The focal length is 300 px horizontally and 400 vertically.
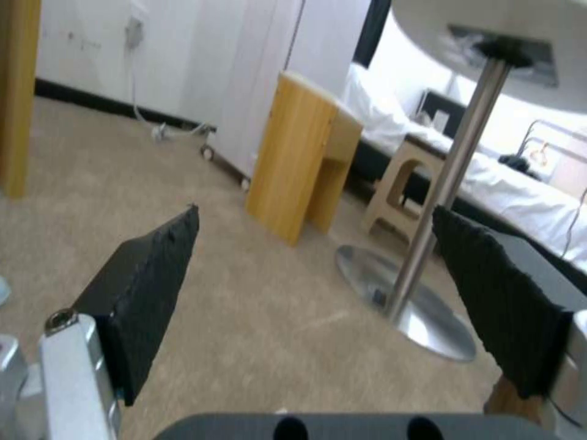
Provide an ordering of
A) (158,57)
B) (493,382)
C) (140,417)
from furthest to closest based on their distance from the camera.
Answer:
(158,57) → (493,382) → (140,417)

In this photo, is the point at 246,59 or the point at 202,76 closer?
the point at 246,59

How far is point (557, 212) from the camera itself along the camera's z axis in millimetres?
1734

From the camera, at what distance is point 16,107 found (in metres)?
0.588

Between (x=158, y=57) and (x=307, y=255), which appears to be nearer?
(x=307, y=255)

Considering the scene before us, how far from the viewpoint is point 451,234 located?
11.8cm

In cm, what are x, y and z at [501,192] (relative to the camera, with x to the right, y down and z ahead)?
(138.7, -14.4, 197.9)

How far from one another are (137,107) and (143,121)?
55 mm

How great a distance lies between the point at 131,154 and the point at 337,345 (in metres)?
0.886

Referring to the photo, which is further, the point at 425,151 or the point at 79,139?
the point at 425,151

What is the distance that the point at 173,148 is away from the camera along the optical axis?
133.3 cm

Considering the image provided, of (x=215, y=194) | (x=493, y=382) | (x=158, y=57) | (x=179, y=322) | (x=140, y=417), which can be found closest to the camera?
(x=140, y=417)

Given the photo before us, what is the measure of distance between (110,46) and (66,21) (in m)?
0.163

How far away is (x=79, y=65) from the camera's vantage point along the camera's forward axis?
1.205 m

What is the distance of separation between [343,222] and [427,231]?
0.518 meters

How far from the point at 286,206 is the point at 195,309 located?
504 mm

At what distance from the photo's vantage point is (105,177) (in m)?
0.864

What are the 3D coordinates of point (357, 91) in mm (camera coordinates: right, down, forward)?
(504, -784, 2382)

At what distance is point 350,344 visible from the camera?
0.715m

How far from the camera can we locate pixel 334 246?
121.4 cm

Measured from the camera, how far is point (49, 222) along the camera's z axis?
0.612 m

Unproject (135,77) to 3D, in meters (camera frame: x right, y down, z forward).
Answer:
(-0.747, -0.507, 1.382)

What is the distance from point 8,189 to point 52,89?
0.733 metres
